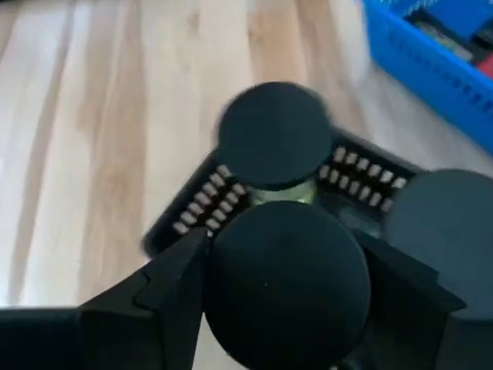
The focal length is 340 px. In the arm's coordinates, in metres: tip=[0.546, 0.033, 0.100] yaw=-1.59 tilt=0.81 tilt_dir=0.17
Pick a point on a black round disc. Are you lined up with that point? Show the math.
Black round disc: pixel (282, 268)
Spot straight below the gripper: (279, 243)
Offset right in the image ≈ 0.002 m
Offset up in the image ≈ -0.012 m
Image right, in the arm's axes = (cos(yaw), sin(yaw)) = (cos(-1.59), sin(-1.59)) = (-0.019, -1.000)
Image up, in the arm's axes = (-sin(yaw), cos(yaw)) = (1.000, -0.019)
Move = offset right × image right + offset up × image up = 0.002 × (-0.019, -1.000) + (-0.012) × (1.000, -0.019) = (-0.012, -0.002) m
Goal = tip + move = (0.546, 0.033) + (-0.012, -0.002) = (0.534, 0.031) m
Distance to move = √((-0.012)² + (-0.002)²) = 0.012 m
Lined up (within 0.02 m)? 0.012 < 0.02, so yes
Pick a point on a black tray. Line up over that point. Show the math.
Black tray: pixel (186, 210)
Spot straight below the gripper: (279, 243)
Offset right in the image ≈ -0.055 m
Offset up in the image ≈ 0.036 m
Image right, in the arm's axes = (cos(yaw), sin(yaw)) = (cos(-1.59), sin(-1.59)) = (-0.019, -1.000)
Image up, in the arm's axes = (-sin(yaw), cos(yaw)) = (1.000, -0.019)
Move = offset right × image right + offset up × image up = -0.055 × (-0.019, -1.000) + 0.036 × (1.000, -0.019) = (0.037, 0.054) m
Goal = tip + move = (0.546, 0.033) + (0.037, 0.054) = (0.583, 0.087) m
Distance to move = √(0.037² + 0.054²) = 0.065 m
Already lined up (within 0.02 m)? 0.065 ≥ 0.02, so no
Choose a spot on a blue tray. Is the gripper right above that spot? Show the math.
Blue tray: pixel (452, 82)
Spot straight below the gripper: (279, 243)
Offset right in the image ≈ 0.099 m
Offset up in the image ≈ 0.108 m
Image right, in the arm's axes = (cos(yaw), sin(yaw)) = (cos(-1.59), sin(-1.59)) = (-0.019, -1.000)
Image up, in the arm's axes = (-sin(yaw), cos(yaw)) = (1.000, -0.019)
Move = offset right × image right + offset up × image up = 0.099 × (-0.019, -1.000) + 0.108 × (1.000, -0.019) = (0.106, -0.101) m
Goal = tip + move = (0.546, 0.033) + (0.106, -0.101) = (0.652, -0.068) m
Distance to move = √(0.106² + (-0.101)²) = 0.146 m
Lined up (within 0.02 m)? 0.146 ≥ 0.02, so no
